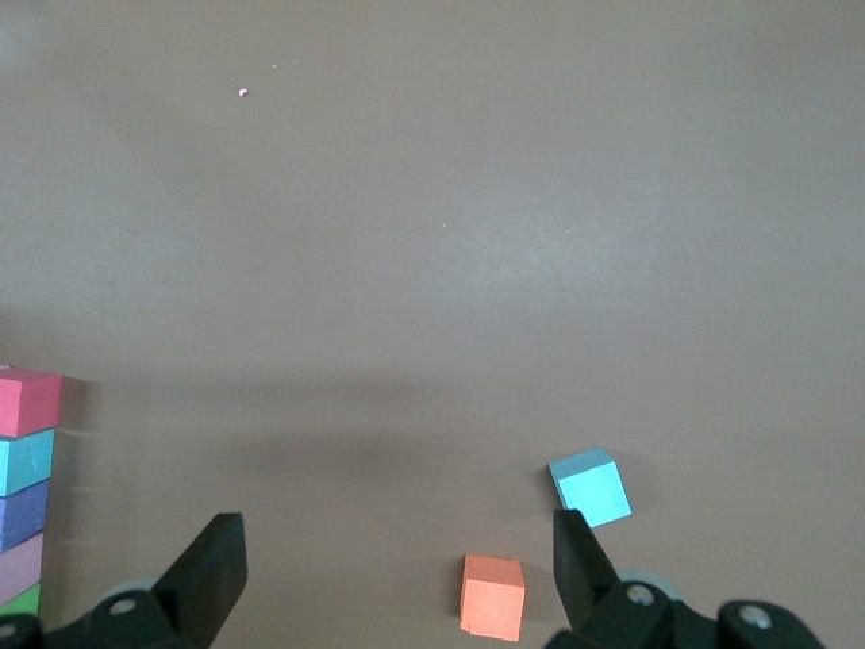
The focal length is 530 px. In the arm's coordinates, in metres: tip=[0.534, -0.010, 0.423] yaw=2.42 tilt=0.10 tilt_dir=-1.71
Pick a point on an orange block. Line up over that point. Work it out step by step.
Orange block: pixel (493, 587)
Going straight down, the gripper lands at: (444, 366)
Error right in the image: about 0.051 m
Error up in the image: about -0.229 m
Image right, in the arm's axes = (cos(yaw), sin(yaw)) = (cos(2.42), sin(2.42)) = (-0.751, 0.661)
Image up, in the arm's axes = (-sin(yaw), cos(yaw)) = (-0.661, -0.751)
Move = error right * image right + error up * image up = 0.051 * (-0.751, 0.661) + (-0.229) * (-0.661, -0.751) = (0.113, 0.206) m
New position = tip + move = (0.534, -0.010) + (0.113, 0.206) = (0.647, 0.196) m
Distance to move = sqrt(0.113^2 + 0.206^2) = 0.235 m
Lined up already (within 0.02 m)? 0.235 >= 0.02, so no
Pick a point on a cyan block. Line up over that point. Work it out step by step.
Cyan block: pixel (587, 476)
Going straight down, the gripper lands at: (444, 366)
Error right in the image: about 0.147 m
Error up in the image: about -0.109 m
Image right, in the arm's axes = (cos(yaw), sin(yaw)) = (cos(2.42), sin(2.42)) = (-0.751, 0.661)
Image up, in the arm's axes = (-sin(yaw), cos(yaw)) = (-0.661, -0.751)
Move = error right * image right + error up * image up = 0.147 * (-0.751, 0.661) + (-0.109) * (-0.661, -0.751) = (-0.038, 0.179) m
New position = tip + move = (0.534, -0.010) + (-0.038, 0.179) = (0.496, 0.169) m
Distance to move = sqrt((-0.038)^2 + 0.179^2) = 0.183 m
Lined up already (within 0.02 m)? 0.183 >= 0.02, so no
